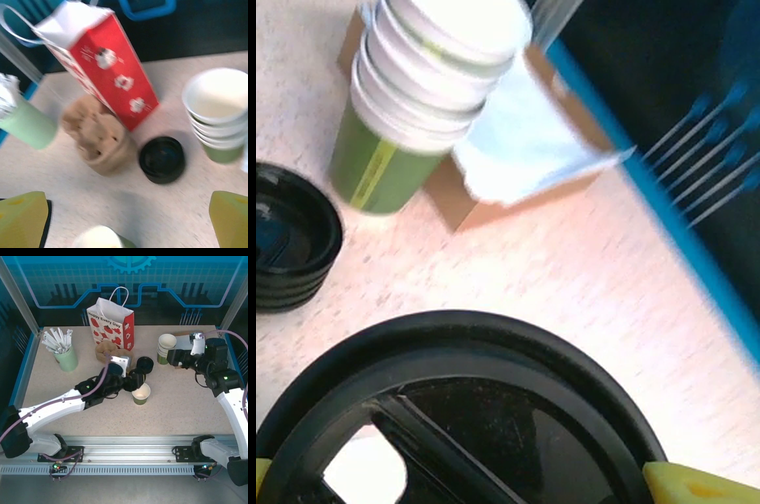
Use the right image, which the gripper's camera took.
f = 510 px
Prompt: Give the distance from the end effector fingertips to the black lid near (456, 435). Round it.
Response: Roughly 1cm.

